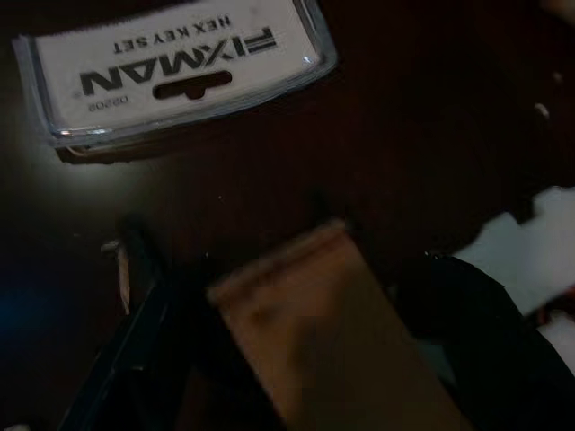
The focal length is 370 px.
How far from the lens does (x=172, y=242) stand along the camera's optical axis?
0.106 meters

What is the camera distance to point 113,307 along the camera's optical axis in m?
0.105

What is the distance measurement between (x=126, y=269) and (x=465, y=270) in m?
0.092

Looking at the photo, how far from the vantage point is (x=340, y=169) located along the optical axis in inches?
4.83

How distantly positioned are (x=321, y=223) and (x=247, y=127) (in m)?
0.038

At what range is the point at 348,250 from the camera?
9.4 centimetres

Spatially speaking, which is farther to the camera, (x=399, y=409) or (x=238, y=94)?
(x=238, y=94)

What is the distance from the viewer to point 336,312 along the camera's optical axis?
3.45 inches

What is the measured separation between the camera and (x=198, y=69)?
4.66 inches

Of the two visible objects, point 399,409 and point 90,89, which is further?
point 90,89

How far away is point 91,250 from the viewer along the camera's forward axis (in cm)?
10.8

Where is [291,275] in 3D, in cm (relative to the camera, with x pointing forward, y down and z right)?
(9.0, 1.6, 0.1)

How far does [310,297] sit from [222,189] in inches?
1.71

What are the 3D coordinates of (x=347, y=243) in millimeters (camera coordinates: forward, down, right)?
(94, 9, 16)

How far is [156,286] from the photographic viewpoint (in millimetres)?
85

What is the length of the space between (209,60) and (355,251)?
79 millimetres

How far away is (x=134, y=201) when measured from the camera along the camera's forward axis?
11.3cm

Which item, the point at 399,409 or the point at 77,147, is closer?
the point at 399,409

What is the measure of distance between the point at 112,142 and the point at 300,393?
0.089m

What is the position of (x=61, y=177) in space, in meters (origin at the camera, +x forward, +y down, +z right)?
(0.113, -0.011, -0.070)
